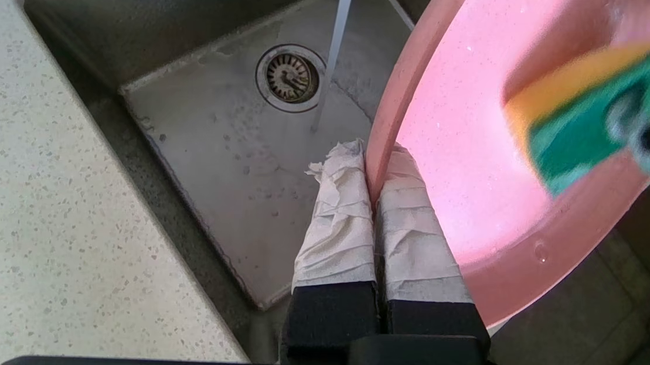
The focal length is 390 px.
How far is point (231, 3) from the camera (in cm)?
52.4
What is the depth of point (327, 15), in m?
0.63
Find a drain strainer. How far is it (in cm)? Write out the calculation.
Position in the image: (289, 67)
Edge pixels: (257, 70), (321, 85)
Size in the image = √((321 - 257)² + (85 - 70)²) = 66 px
True size ≈ 10.0 cm
Depth = focal length · true size / size in the image = 390 · 10.0 / 66 = 59.1 cm
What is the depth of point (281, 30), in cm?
60.6
